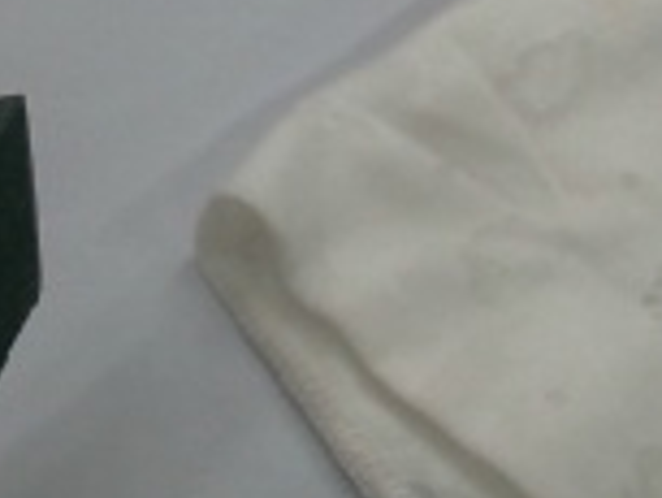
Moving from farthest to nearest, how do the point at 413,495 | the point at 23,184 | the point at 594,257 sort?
the point at 594,257 → the point at 413,495 → the point at 23,184

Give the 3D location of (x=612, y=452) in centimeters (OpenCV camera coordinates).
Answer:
(4.5, 3.2, 15.0)

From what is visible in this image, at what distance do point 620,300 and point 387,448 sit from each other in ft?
0.162

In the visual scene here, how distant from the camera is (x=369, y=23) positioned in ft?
0.574

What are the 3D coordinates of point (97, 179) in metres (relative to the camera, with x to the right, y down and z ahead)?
(-0.038, -0.011, 0.153)

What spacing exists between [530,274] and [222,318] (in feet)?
0.173

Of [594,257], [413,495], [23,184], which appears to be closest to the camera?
[23,184]

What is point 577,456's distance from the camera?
0.149 metres

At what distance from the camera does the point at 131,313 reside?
14.5 cm

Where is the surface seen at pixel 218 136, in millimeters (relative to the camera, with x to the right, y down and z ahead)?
(-19, -19, 161)

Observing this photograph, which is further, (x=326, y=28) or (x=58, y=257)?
(x=326, y=28)

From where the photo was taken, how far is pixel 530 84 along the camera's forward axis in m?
0.170

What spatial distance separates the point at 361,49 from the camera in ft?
0.565

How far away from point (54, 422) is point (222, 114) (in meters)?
0.059

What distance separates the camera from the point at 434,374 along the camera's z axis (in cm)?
15.0

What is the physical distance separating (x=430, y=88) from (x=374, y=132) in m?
0.015

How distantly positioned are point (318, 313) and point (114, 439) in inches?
1.45

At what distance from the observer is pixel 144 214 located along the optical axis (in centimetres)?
15.2

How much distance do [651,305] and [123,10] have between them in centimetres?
10.6

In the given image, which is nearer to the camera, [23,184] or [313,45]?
[23,184]

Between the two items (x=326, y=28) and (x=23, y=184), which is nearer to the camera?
(x=23, y=184)

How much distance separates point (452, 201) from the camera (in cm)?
16.2

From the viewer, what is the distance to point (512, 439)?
14.8 centimetres
